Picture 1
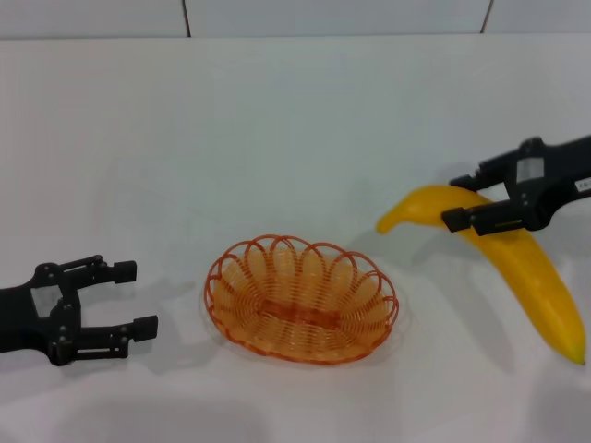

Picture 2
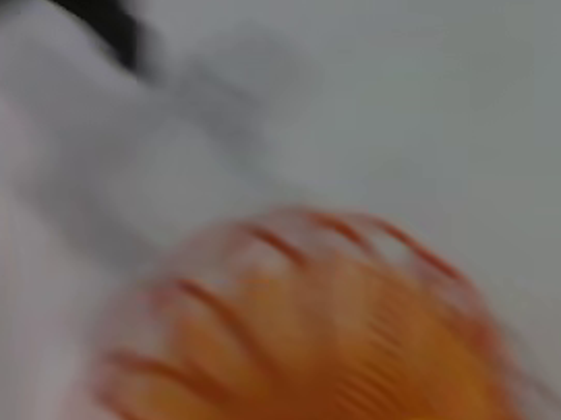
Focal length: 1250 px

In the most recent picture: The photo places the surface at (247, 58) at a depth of 528 mm.
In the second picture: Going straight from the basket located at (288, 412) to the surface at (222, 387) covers 22 mm.
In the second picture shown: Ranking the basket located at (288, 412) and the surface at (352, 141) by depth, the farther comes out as the surface at (352, 141).
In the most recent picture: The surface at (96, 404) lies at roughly 431 mm from the camera.
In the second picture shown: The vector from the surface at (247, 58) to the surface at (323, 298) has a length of 162 mm.
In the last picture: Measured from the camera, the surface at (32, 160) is 528 mm away.
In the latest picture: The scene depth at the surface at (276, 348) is 400 mm.
